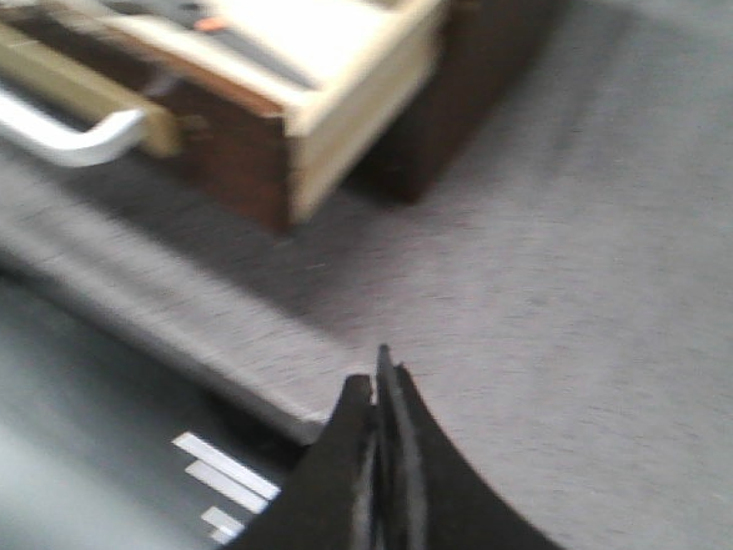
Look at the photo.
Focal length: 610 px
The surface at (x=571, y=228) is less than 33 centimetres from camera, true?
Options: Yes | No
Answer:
No
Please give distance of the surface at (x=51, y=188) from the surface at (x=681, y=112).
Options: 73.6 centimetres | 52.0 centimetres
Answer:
52.0 centimetres
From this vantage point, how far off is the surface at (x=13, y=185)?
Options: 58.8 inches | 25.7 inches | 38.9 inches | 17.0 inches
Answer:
17.0 inches
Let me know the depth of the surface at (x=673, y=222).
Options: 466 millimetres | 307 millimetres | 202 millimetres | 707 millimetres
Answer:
466 millimetres
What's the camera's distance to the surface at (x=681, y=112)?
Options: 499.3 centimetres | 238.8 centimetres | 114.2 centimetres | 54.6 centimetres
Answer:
54.6 centimetres
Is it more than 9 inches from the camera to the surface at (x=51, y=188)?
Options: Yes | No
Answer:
Yes
